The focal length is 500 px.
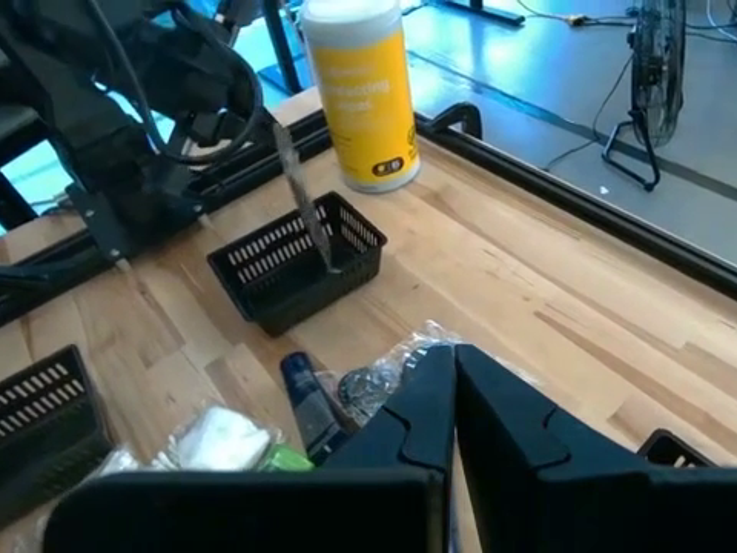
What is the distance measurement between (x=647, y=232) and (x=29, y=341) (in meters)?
0.67

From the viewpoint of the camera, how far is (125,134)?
0.56 m

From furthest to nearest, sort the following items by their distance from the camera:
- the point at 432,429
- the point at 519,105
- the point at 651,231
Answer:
the point at 519,105 > the point at 651,231 > the point at 432,429

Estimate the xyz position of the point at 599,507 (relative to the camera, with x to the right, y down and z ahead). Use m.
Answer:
(0.020, 0.020, 0.041)

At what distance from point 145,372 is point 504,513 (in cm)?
50.4

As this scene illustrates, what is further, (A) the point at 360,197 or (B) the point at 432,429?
(A) the point at 360,197

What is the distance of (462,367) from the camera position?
9.0 cm

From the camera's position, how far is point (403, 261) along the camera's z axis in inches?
21.63

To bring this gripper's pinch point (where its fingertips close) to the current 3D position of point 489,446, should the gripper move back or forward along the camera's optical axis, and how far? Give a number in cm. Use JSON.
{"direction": "back", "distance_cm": 3.4}

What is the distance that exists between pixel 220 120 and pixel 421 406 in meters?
0.38

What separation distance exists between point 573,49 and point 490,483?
3.18 metres

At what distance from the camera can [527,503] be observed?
0.06 m

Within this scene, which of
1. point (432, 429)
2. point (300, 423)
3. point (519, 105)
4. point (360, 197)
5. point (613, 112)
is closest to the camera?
point (432, 429)

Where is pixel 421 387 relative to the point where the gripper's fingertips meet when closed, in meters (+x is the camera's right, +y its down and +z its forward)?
(-0.011, -0.001, -0.027)

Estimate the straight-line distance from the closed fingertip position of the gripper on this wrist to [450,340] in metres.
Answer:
0.36

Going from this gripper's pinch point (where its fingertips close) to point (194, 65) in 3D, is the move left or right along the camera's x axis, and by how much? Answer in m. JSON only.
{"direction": "left", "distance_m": 0.137}

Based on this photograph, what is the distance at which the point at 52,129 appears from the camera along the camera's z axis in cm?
52.9

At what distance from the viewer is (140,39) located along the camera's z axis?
1.190 feet

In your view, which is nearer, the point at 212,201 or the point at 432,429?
the point at 432,429

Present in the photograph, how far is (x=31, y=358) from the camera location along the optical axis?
0.55 metres

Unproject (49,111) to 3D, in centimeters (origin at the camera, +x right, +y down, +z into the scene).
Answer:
(-31.7, -16.5, 52.3)

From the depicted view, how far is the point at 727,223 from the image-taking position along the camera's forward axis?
5.352ft

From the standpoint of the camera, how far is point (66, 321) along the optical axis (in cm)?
57.9

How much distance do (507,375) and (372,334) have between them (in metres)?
0.40

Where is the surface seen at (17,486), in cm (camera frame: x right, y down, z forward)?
(-26.5, 15.9, 39.9)

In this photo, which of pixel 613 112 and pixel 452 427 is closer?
pixel 452 427

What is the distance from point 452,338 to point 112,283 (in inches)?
16.11
